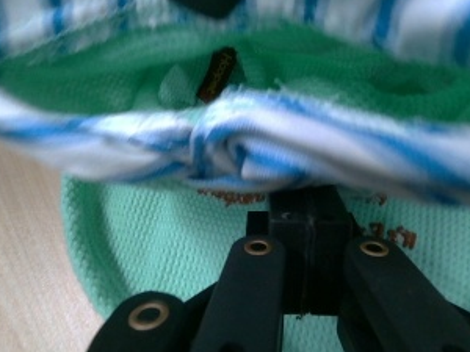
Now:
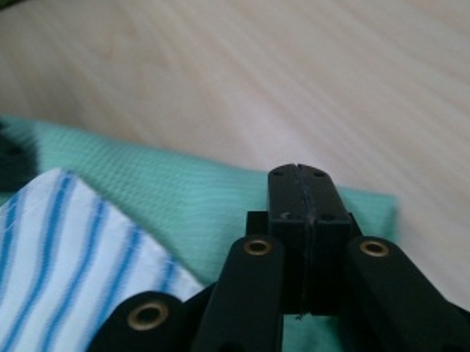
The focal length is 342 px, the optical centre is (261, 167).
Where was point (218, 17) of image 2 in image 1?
out of view
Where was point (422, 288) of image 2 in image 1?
on the gripper
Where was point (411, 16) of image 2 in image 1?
out of view
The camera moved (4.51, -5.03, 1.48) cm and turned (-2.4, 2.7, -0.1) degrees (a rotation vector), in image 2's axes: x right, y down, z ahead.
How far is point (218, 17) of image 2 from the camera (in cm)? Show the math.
Same point in image 1: out of view, so can't triangulate
Depth by eye ≈ 20.8 cm
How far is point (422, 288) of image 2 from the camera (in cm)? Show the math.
Same point in image 1: it moves with the camera, so can't triangulate
Depth by eye ≈ 5.8 cm
